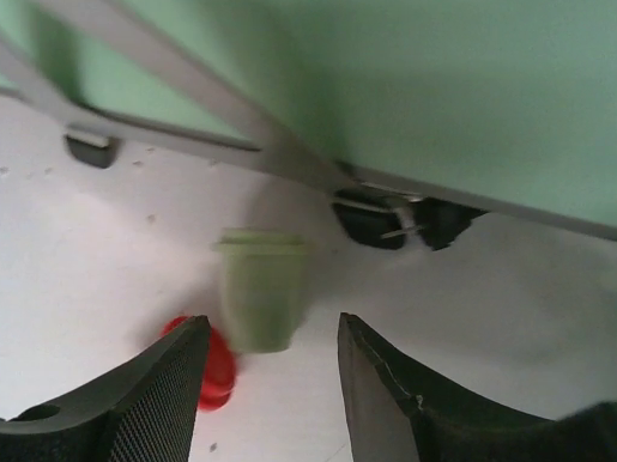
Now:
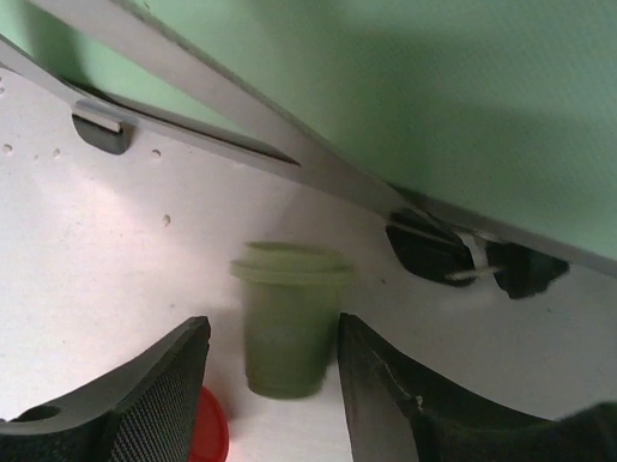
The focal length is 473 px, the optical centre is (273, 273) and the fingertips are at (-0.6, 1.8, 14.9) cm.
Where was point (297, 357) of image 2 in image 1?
[273, 316]
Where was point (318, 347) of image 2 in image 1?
[289, 307]
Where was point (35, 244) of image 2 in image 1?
[31, 252]
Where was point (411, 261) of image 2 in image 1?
[354, 231]
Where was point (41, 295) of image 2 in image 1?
[38, 296]
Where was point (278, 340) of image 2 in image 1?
[256, 303]
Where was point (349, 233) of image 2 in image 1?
[304, 214]
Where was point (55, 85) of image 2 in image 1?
[53, 103]
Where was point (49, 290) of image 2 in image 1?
[46, 291]
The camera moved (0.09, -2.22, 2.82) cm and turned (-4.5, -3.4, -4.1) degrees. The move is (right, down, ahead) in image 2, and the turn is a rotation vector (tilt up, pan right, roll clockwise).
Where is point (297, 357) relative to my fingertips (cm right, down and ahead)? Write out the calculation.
Match in image 1: (273, 316)
Lens distortion: small
With the camera's turn undone = (273, 316) rotated by (4.5, 3.4, 4.1) degrees = (299, 280)
Shift in y = 280 - 357 = -77 px
Pixels from centre = 280 - 273 = 7 px
Depth = (focal length × move down - pixels from centre × move ahead) / shift = (473 × (-2.22) - 7 × 2.82) / (-77) = (-1050.06 - 19.74) / (-77) = -1069.8 / (-77) = 13.9 cm
Right of the camera = (x - centre x) × depth / focal length = (297 - 273) × 13.9 / 473 = 0.7 cm
Down from the camera = (y - centre y) × depth / focal length = (357 - 273) × 13.9 / 473 = 2.5 cm
Offset = (right, down, depth) - fingertips = (0.7, 2.5, 13.9) - (-0.6, 1.8, 14.9) = (1.3, 0.7, -1.0) cm
Between the fingers? yes
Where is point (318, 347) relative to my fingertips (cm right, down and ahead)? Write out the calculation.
Match in image 1: (289, 307)
Lens distortion: small
With the camera's turn undone = (289, 307) rotated by (4.5, 3.4, 4.1) degrees = (316, 272)
Shift in y = 272 - 347 = -75 px
Pixels from centre = 272 - 273 = -1 px
Depth = (focal length × move down - pixels from centre × move ahead) / shift = (473 × (-2.22) - (-1) × 2.82) / (-75) = (-1050.06 - (-2.82)) / (-75) = -1047.24 / (-75) = 14.0 cm
Right of the camera = (x - centre x) × depth / focal length = (318 - 273) × 14.0 / 473 = 1.3 cm
Down from the camera = (y - centre y) × depth / focal length = (347 - 273) × 14.0 / 473 = 2.2 cm
Offset = (right, down, depth) - fingertips = (1.3, 2.2, 14.0) - (-0.6, 1.8, 14.9) = (1.9, 0.4, -0.9) cm
Between the fingers? yes
